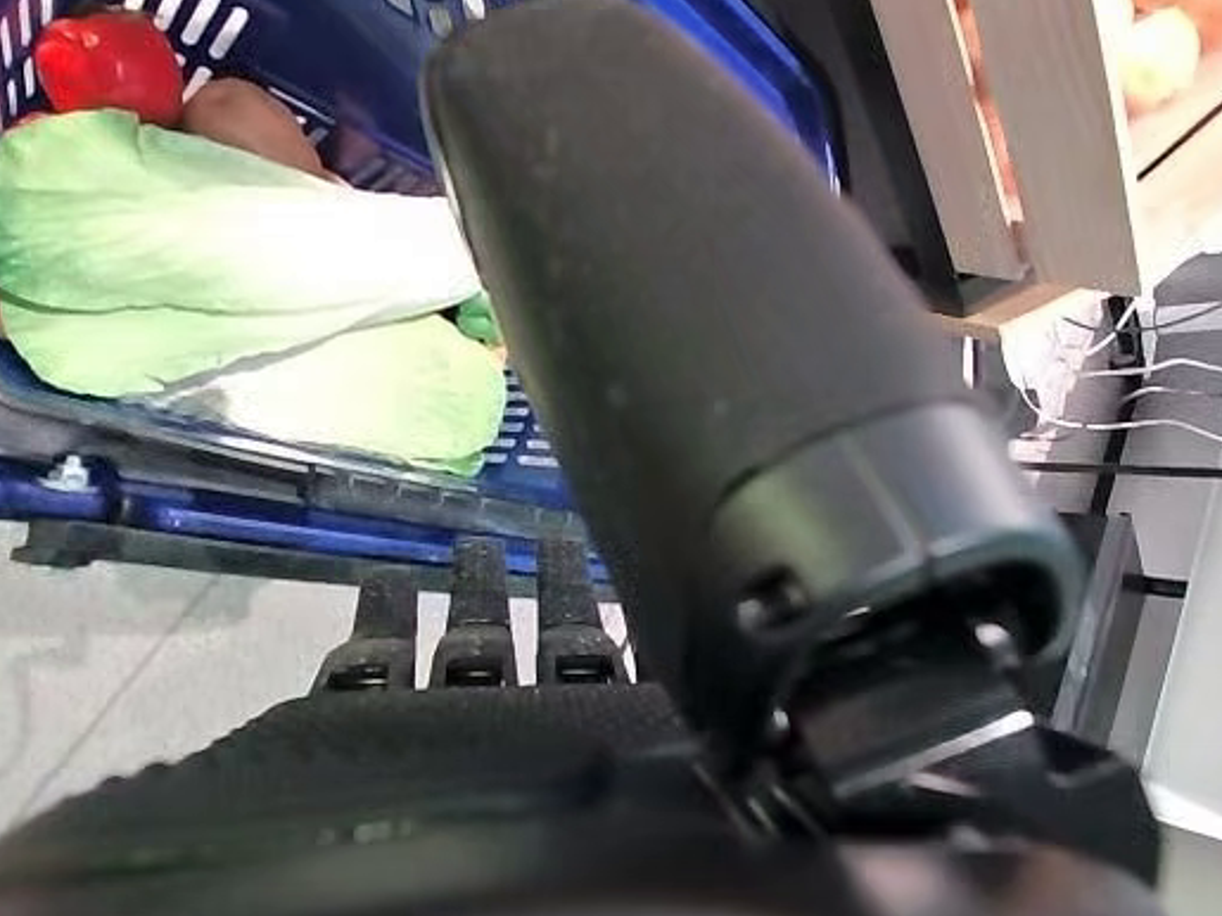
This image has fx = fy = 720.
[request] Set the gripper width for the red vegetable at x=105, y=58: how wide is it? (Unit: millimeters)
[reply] 45 mm
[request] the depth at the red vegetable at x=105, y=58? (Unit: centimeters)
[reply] 35.6 cm
